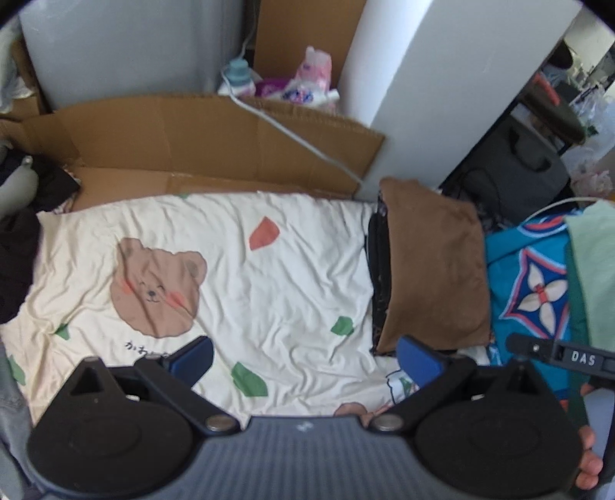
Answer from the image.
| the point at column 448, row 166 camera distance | 22.0 inches. |
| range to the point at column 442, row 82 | 14.4 inches. |
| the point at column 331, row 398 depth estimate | 18.3 inches. |
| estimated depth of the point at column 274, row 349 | 19.0 inches. |
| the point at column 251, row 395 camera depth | 17.3 inches. |
